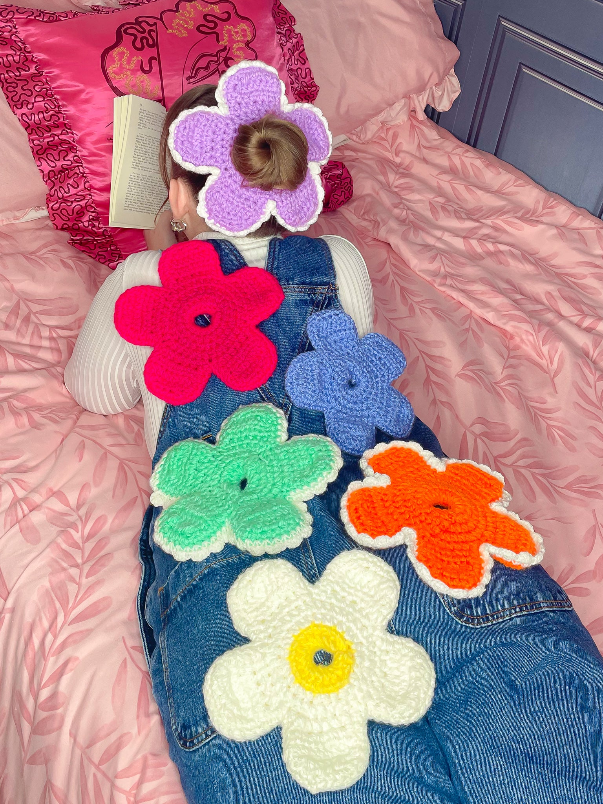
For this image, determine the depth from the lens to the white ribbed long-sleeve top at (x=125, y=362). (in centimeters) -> 104.1 cm
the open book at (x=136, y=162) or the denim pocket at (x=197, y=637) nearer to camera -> the denim pocket
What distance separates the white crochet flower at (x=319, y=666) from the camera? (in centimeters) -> 79.2 cm
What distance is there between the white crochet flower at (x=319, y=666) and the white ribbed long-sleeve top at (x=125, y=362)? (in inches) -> 17.3 in
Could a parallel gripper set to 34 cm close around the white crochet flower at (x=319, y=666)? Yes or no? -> yes
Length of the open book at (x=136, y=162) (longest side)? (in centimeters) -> 18.2 cm
